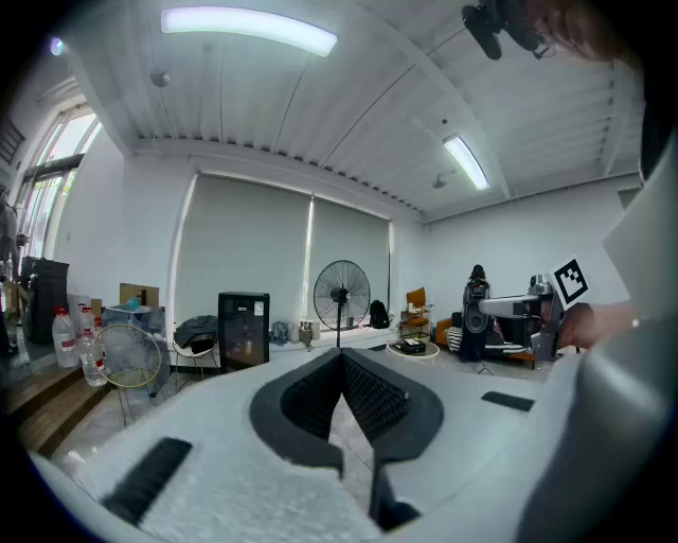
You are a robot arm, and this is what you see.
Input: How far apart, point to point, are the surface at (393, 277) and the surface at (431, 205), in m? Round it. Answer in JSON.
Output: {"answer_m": 1.8}
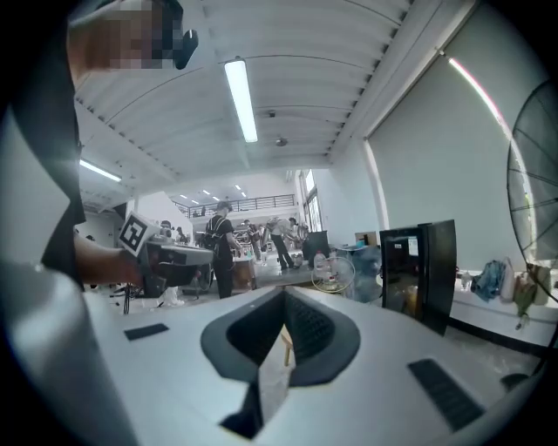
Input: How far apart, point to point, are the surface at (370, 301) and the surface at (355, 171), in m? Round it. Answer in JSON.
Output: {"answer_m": 2.2}
